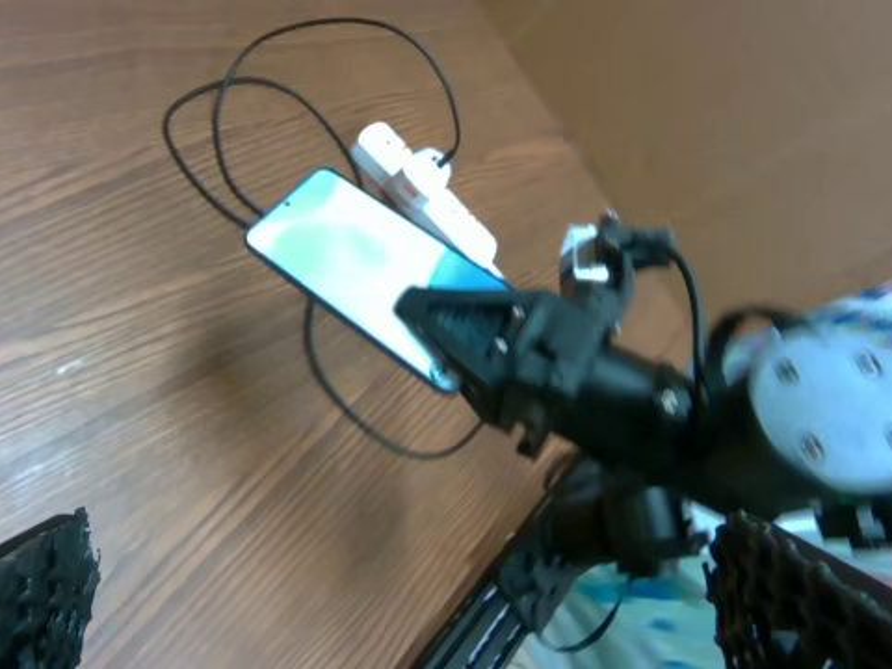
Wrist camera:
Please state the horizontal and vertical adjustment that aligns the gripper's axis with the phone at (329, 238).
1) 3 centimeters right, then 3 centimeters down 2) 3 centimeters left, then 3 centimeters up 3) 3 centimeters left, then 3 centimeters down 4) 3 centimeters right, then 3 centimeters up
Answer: 3)
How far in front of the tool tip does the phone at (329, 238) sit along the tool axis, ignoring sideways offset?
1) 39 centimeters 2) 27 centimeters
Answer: 2)
